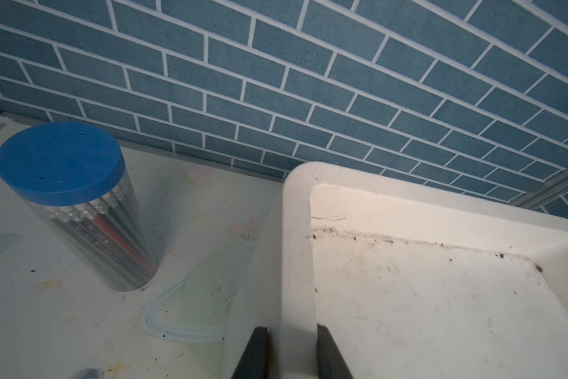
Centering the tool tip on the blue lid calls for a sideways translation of 16.4 cm to the left.
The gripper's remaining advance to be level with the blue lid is 9.0 cm.
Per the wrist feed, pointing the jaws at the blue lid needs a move up.
